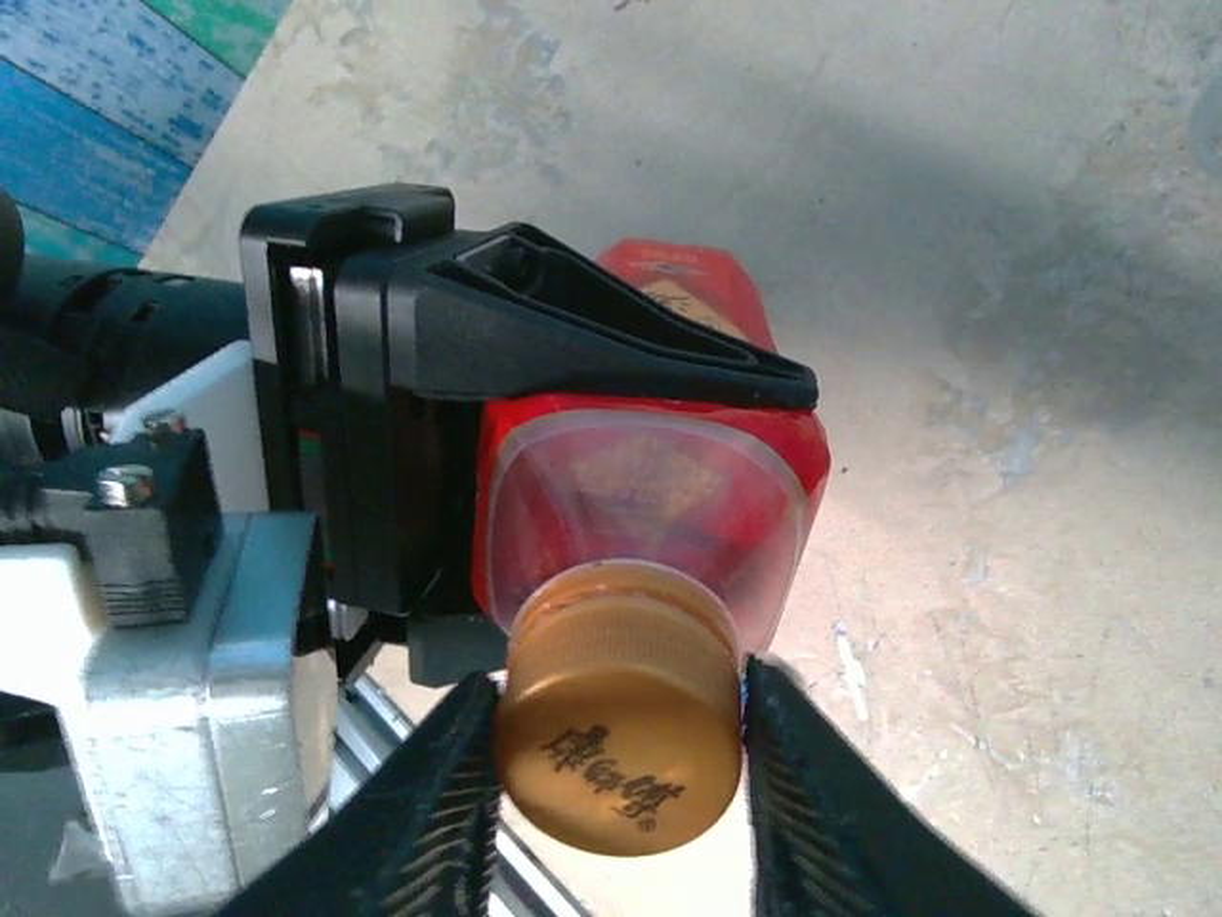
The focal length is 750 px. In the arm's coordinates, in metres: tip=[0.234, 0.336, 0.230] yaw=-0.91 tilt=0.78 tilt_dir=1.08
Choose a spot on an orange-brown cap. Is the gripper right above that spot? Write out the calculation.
Orange-brown cap: pixel (619, 746)
Spot straight below the gripper: (622, 709)
Offset right in the picture ≈ 0.003 m
Offset up in the picture ≈ -0.003 m
Picture right, in the arm's axes = (cos(yaw), sin(yaw)) = (cos(-0.91), sin(-0.91)) = (0.614, -0.790)
Picture up, in the arm's axes = (-sin(yaw), cos(yaw)) = (0.790, 0.614)
Move = offset right × picture right + offset up × picture up = 0.003 × (0.614, -0.790) + (-0.003) × (0.790, 0.614) = (-0.001, -0.004) m
New position = tip + move = (0.234, 0.336) + (-0.001, -0.004) = (0.233, 0.332) m
Length of the move = √((-0.001)² + (-0.004)²) = 0.004 m
Lined up (within 0.02 m)? 0.004 < 0.02, so yes
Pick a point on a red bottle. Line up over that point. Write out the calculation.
Red bottle: pixel (659, 480)
Spot straight below the gripper: (622, 709)
Offset right in the picture ≈ 0.000 m
Offset up in the picture ≈ 0.032 m
Picture right, in the arm's axes = (cos(yaw), sin(yaw)) = (cos(-0.91), sin(-0.91)) = (0.614, -0.790)
Picture up, in the arm's axes = (-sin(yaw), cos(yaw)) = (0.790, 0.614)
Move = offset right × picture right + offset up × picture up = 0.000 × (0.614, -0.790) + 0.032 × (0.790, 0.614) = (0.025, 0.020) m
New position = tip + move = (0.234, 0.336) + (0.025, 0.020) = (0.259, 0.356) m
Length of the move = √(0.025² + 0.020²) = 0.032 m
Lined up before the move (within 0.02 m)? 0.032 ≥ 0.02, so no
